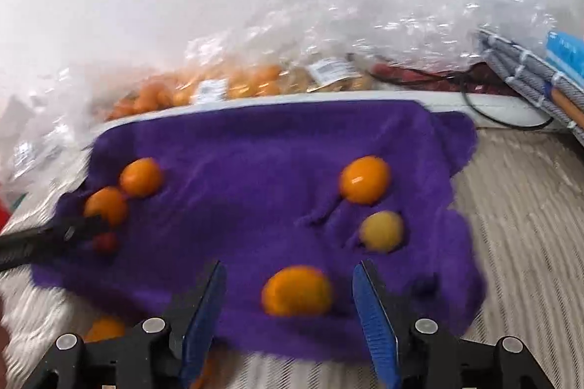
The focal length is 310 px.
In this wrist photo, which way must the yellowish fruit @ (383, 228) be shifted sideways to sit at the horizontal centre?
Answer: left
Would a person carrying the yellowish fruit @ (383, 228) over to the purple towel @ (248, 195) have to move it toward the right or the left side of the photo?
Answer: left
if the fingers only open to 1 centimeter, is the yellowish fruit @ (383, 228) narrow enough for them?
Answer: no
